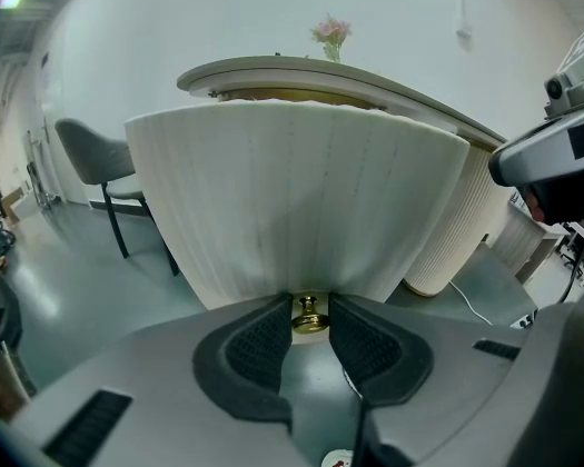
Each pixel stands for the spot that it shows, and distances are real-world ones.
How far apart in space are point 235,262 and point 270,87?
251 mm

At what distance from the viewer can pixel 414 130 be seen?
52mm

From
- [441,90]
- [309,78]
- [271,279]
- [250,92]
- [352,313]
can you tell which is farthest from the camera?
[441,90]

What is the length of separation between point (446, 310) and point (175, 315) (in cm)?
131.7

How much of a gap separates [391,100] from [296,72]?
0.521ft

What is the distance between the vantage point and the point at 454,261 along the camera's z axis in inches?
21.89

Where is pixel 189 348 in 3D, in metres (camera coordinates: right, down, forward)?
(-0.037, 0.042, 0.051)

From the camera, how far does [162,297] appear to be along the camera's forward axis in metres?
0.73

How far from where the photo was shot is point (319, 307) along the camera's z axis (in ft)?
0.35

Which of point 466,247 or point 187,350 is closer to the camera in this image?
point 187,350

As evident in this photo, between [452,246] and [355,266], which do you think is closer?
[355,266]

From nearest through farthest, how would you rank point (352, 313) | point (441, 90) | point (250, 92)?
point (352, 313)
point (250, 92)
point (441, 90)

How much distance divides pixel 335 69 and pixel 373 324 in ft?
0.83

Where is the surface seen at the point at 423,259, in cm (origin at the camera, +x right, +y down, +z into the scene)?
(61.2, 14.0, 66.0)

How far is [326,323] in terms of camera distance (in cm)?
10.4

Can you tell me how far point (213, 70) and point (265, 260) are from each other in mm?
252

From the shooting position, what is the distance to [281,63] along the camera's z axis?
0.459 feet

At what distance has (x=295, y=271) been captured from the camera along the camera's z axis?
99 mm

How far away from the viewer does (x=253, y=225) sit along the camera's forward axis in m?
0.08

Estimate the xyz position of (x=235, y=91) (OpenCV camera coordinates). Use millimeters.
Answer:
(-107, -244, 230)

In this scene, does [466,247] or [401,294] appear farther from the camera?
[401,294]

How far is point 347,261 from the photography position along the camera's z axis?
0.10 metres

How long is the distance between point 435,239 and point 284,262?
789mm
